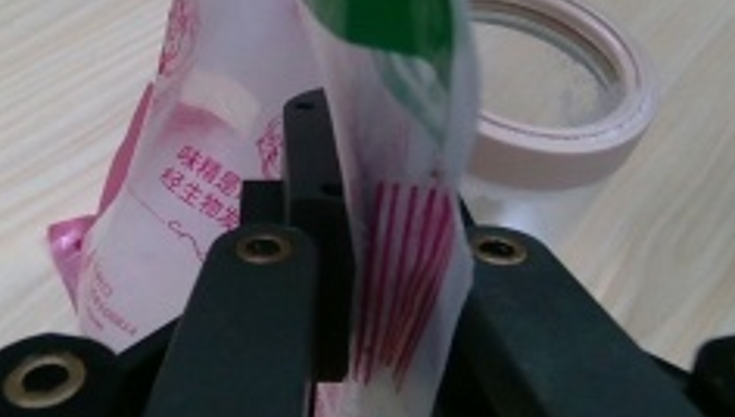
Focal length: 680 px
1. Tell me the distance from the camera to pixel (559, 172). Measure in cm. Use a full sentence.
By my estimate, pixel (559, 172) is 18.4 centimeters from the camera.
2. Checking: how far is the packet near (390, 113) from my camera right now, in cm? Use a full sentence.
The packet near (390, 113) sits 7.7 centimeters from the camera.
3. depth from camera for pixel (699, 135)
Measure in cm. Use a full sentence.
By my estimate, pixel (699, 135) is 33.5 centimeters from the camera.
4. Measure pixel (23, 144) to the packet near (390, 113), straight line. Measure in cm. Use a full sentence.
Measured point to point, pixel (23, 144) and the packet near (390, 113) are 23.1 centimeters apart.
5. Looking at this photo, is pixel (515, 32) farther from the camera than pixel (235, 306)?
yes
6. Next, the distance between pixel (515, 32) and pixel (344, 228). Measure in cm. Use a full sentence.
The real-world distance between pixel (515, 32) and pixel (344, 228) is approximately 16.2 centimeters.
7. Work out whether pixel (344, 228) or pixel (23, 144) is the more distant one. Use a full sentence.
Of pixel (344, 228) and pixel (23, 144), the one with the larger depth is pixel (23, 144).
